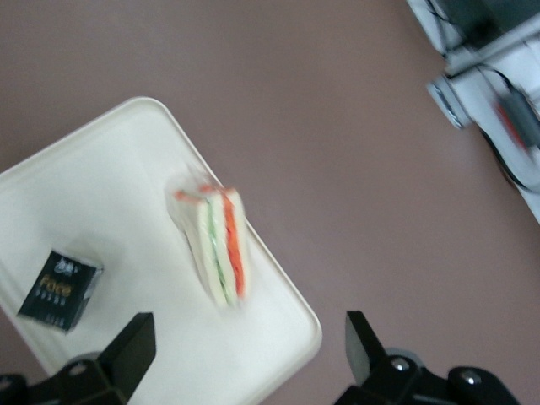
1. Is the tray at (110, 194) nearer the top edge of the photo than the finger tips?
Yes.
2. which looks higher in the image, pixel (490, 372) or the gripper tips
The gripper tips.
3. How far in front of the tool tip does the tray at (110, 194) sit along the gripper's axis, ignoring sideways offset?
Approx. 229 mm.
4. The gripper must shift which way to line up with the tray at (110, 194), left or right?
Left.
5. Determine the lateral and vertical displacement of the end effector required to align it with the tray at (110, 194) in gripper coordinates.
183 mm left and 34 mm up.
